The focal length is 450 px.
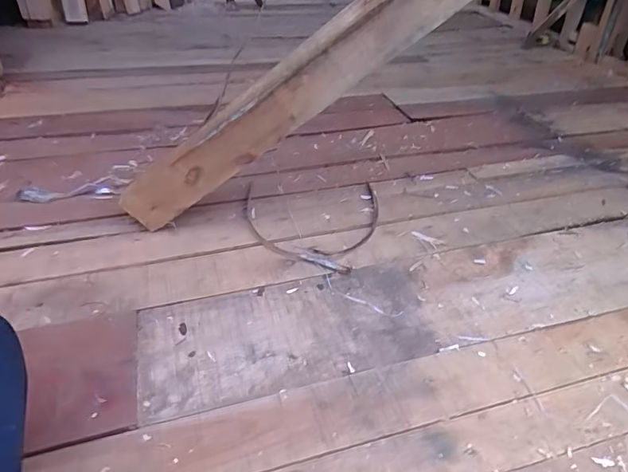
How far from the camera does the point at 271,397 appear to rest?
0.574 m

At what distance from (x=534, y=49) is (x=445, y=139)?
119.4cm

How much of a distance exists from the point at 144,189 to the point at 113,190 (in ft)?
0.518

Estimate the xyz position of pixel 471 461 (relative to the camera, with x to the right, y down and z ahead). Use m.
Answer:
(0.177, 0.252, 0.510)

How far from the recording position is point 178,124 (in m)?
1.241

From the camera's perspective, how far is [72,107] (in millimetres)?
1297

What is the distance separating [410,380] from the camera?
1.949 ft

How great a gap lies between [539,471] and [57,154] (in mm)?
1167

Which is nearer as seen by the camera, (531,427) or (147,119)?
(531,427)

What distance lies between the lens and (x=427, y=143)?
1.193m

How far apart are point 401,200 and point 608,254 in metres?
0.389

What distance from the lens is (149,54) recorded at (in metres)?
1.723

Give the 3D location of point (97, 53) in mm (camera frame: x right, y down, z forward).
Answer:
(-830, -698, 1746)

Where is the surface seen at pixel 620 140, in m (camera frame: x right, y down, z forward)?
(0.824, -0.256, 1.221)

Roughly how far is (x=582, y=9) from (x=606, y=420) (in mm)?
2002

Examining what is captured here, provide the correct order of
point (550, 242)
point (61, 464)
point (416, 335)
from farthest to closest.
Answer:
point (550, 242) > point (416, 335) > point (61, 464)

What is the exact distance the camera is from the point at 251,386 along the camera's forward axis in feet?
1.946

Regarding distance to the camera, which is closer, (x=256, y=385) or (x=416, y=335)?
(x=256, y=385)

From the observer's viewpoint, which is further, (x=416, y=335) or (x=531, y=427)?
(x=416, y=335)

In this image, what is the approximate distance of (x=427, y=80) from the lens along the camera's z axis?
5.625 feet

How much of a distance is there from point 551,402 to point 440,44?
174.2 centimetres

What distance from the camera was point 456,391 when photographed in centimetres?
58.4

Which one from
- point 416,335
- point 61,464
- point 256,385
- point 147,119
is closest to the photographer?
point 61,464
